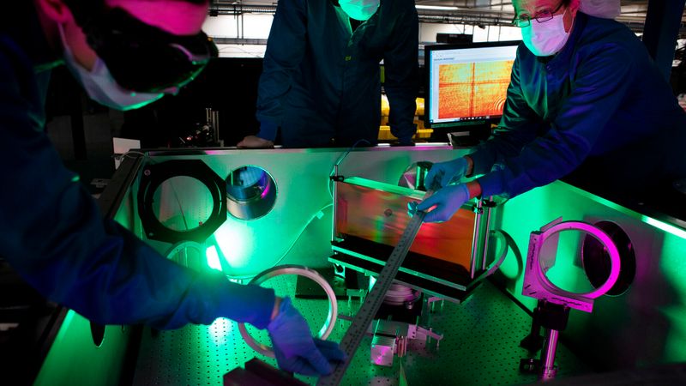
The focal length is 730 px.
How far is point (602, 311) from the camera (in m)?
1.869
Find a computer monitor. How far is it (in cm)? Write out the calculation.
Position in the image: (466, 87)
Edges: (437, 138), (490, 42)
Span in the image = √((490 − 437)² + (138 − 42)²) = 110 px
Physical span ≈ 41.2 cm
Depth = focal length × physical span / span in the image = 730 × 41.2 / 110 = 273.4 cm
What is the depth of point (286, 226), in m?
2.227
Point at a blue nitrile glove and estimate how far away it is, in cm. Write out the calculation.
Position in the image: (300, 344)
Edges: (274, 317), (328, 373)
Span in the image = √((328 − 274)² + (373 − 317)²) = 78 px
Physical span ≈ 15.5 cm
Depth = focal length × physical span / span in the image = 730 × 15.5 / 78 = 145.1 cm
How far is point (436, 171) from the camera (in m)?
2.034
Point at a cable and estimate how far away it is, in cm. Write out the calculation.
Position in the image: (341, 160)
Edges: (327, 187), (361, 138)
Span in the image = √((361 − 327)² + (187 − 138)²) = 60 px
Physical span ≈ 18.0 cm
Depth = focal length × physical span / span in the image = 730 × 18.0 / 60 = 219.0 cm
